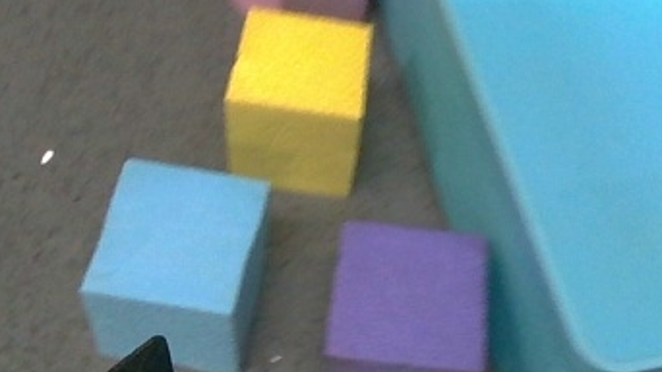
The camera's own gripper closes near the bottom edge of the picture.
Question: How far should you strafe to line up with the blue block at pixel (175, 268), in millimetres? Digits only. Use signs: + is right.
Answer: -95

Question: How far past the fingertips, in the pointing direction, is the blue block at pixel (175, 268), in millimetres? Digits only.
Answer: 152

